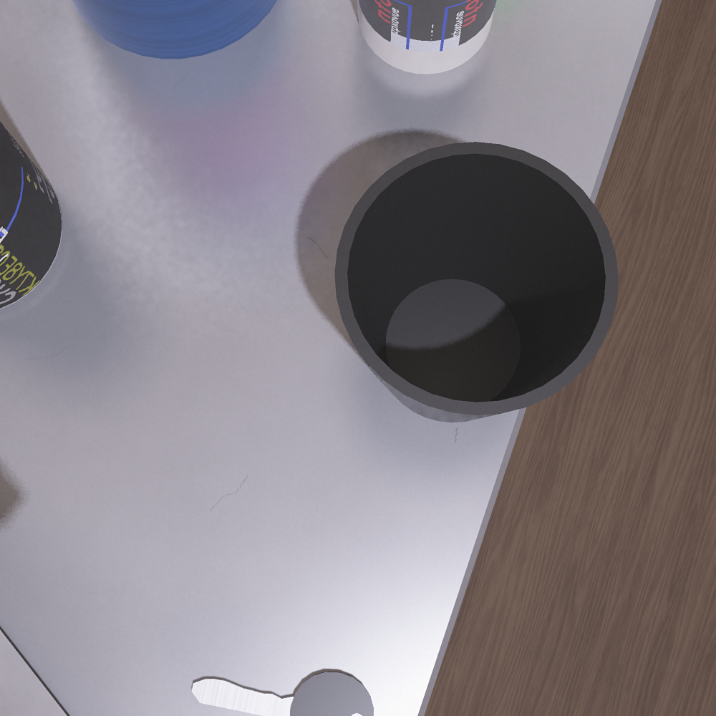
nearer the camera? pixel (447, 26) or pixel (636, 482) Pixel (447, 26)
Pixel (280, 714) or pixel (547, 466), which one's closer? Pixel (280, 714)
I'd like the distance from the camera to the cup @ (475, 280). 0.336m
What's the camera depth reading for pixel (444, 46)? 0.339m
What's the distance to pixel (65, 571) from the camera position? 0.326m
What distance separates pixel (127, 475) from the camera? 0.331m
how far is it pixel (65, 571) to the cup @ (475, 280) 0.149m
